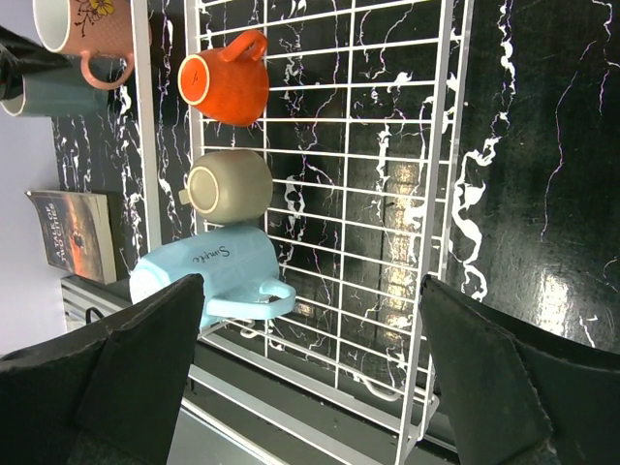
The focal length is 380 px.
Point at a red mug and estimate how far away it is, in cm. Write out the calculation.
Pixel: (223, 81)
Endpoints: (178, 81), (267, 77)
Size in pixels = sqrt((267 - 178)^2 + (81 - 77)^2) = 89 px
Physical size: about 7.3 cm
Depth = focal length * physical size / size in pixels = 380 * 7.3 / 89 = 31.2 cm
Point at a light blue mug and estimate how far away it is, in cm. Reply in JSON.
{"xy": [235, 261], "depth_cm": 31.7}
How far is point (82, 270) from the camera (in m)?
0.651
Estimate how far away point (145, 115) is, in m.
0.336
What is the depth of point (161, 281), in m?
0.279
